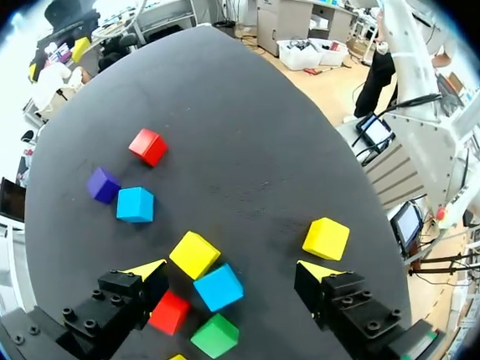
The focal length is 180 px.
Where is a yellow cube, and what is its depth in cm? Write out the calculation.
Location: (195, 254)
Opposite edges: (178, 243), (210, 268)
Size in the image = sqrt((210 - 178)^2 + (268 - 243)^2) = 41 px
True size ≈ 3.4 cm
Distance from the camera = focal length * true size / size in the image = 180 * 3.4 / 41 = 14.9 cm
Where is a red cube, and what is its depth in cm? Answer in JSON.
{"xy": [170, 312], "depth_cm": 12.8}
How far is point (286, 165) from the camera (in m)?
0.19
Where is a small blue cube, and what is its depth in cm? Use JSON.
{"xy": [219, 287], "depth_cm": 13.1}
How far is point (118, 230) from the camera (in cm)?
18.3
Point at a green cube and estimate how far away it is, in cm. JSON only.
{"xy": [215, 336], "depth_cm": 11.9}
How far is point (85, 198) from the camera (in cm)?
20.2
